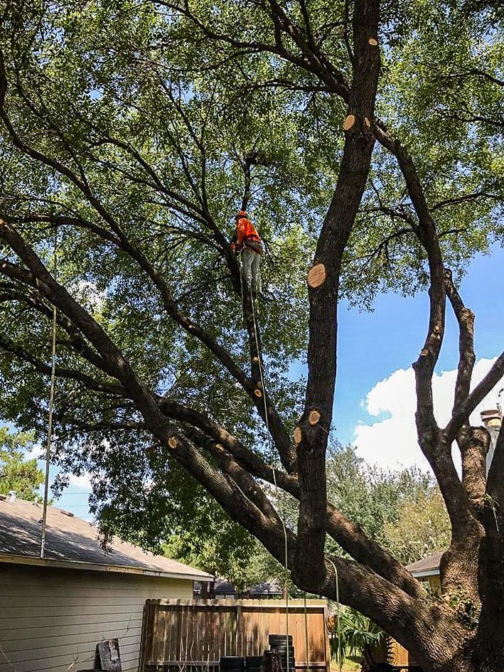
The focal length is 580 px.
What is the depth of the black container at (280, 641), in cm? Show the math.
Edges: (268, 640), (292, 640)
Actual size: about 39.6 cm
Size in pixels = 292 - 268 = 24 px
Depth = focal length * actual size / size in pixels = 580 * 39.6 / 24 = 957.0 cm
